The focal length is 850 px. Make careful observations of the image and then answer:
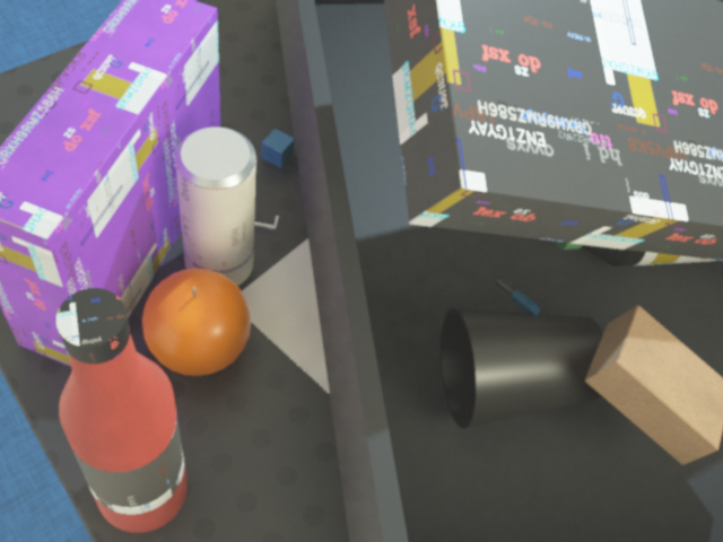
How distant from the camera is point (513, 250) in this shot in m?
0.70

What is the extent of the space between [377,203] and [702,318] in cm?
27.5

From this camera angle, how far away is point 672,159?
1.823 feet

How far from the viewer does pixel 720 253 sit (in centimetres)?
61.9

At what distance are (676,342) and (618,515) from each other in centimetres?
12.6

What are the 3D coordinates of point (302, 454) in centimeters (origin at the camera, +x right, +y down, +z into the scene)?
(-4.1, 12.8, 58.8)

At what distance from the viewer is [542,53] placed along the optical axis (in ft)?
1.72

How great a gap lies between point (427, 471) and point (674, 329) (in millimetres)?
239

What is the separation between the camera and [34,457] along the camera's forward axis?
1462mm

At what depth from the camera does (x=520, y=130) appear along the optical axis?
1.623ft

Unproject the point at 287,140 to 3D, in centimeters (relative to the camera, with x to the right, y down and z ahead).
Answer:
(-6.3, -11.1, 71.5)

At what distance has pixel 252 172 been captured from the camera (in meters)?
0.56

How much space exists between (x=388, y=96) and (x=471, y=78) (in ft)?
0.98

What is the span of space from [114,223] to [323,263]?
0.15 m

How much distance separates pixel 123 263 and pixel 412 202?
0.699 ft

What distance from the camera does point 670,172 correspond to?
551 millimetres

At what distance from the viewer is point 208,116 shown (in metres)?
0.64

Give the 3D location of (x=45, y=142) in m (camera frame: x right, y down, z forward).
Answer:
(-0.187, -0.076, 0.494)
